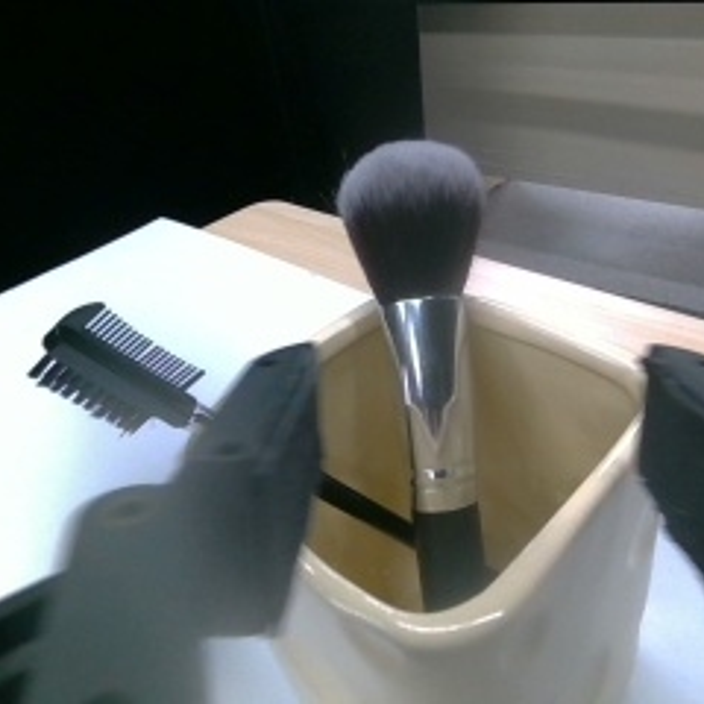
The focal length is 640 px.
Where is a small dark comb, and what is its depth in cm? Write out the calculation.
Position in the image: (104, 368)
Endpoints: (100, 414), (142, 334)
Apparent size = sqrt((142 - 100)**2 + (414 - 334)**2) = 90 px
True size ~ 1.7 cm
Depth = focal length * true size / apparent size = 640 * 1.7 / 90 = 12.1 cm
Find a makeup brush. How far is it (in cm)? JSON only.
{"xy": [409, 189], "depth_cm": 14.6}
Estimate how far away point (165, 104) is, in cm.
88.9
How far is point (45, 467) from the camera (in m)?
0.296
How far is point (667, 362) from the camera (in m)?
0.095
